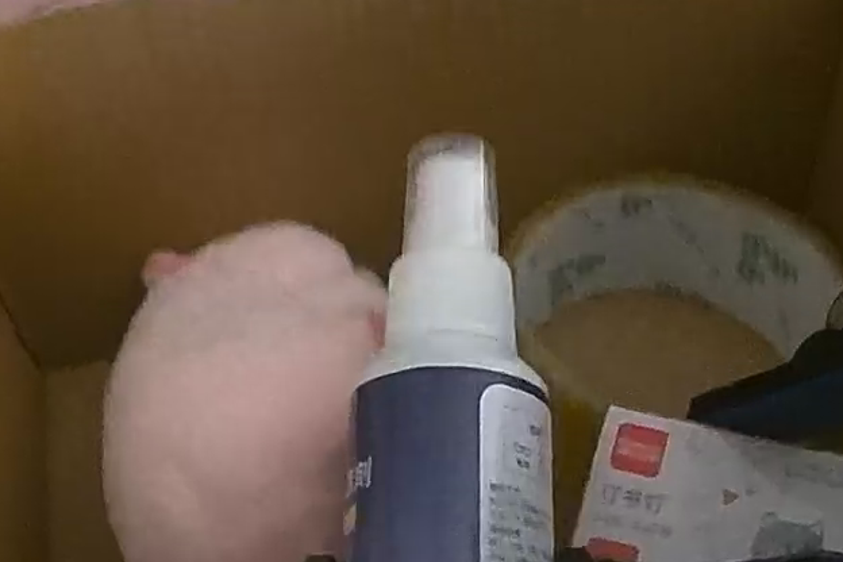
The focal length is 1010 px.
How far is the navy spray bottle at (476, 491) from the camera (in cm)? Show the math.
Real span ≈ 2.8 cm
Opposite edges: (351, 491), (553, 491)
Span in the image = 553 − 351 = 202 px
Distance = focal length × real span / span in the image = 1010 × 2.8 / 202 = 14.0 cm
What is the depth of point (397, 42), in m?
0.21
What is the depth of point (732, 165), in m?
0.26
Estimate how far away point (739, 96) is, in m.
0.24
